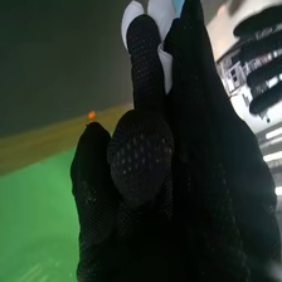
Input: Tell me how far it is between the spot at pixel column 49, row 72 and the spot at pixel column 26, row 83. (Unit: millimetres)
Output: 26 millimeters
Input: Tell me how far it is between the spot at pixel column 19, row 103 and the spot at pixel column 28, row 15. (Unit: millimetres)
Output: 86 millimeters
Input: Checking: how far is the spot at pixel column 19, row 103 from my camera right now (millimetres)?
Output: 182 millimeters
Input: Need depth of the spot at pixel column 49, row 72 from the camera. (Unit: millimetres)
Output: 178 millimeters
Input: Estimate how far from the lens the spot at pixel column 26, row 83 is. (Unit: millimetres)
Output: 171 millimeters
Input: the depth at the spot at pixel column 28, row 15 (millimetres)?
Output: 128 millimeters
